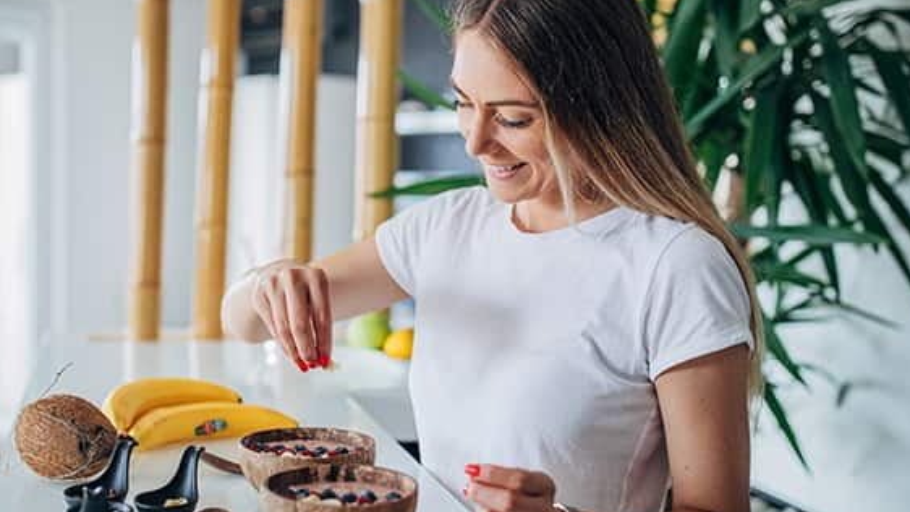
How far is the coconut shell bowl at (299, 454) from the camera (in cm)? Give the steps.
Edge pixels: (240, 466), (373, 438)
True span across the view ≈ 15.6 cm
Span in pixels = √((373 - 240)² + (466 - 438)²) = 136 px
Focal length ≈ 1000 px
Distance = focal length × true span / span in pixels = 1000 × 15.6 / 136 = 114.7 cm
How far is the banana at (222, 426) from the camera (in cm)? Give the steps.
Edge pixels: (127, 433), (283, 412)
True span across the view ≈ 22.8 cm
Span in pixels = √((283 - 127)² + (433 - 412)²) = 157 px
Distance = focal length × true span / span in pixels = 1000 × 22.8 / 157 = 145.2 cm
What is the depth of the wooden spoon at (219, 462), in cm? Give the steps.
Edge pixels: (200, 456), (243, 472)
True span across the view ≈ 5.8 cm
Span in pixels = √((243 - 200)² + (472 - 456)²) = 46 px
Distance = focal length × true span / span in pixels = 1000 × 5.8 / 46 = 126.1 cm
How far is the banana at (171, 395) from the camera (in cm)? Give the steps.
Edge pixels: (109, 418), (228, 387)
True span across the view ≈ 19.1 cm
Span in pixels = √((228 - 109)² + (418 - 387)²) = 123 px
Distance = focal length × true span / span in pixels = 1000 × 19.1 / 123 = 155.3 cm
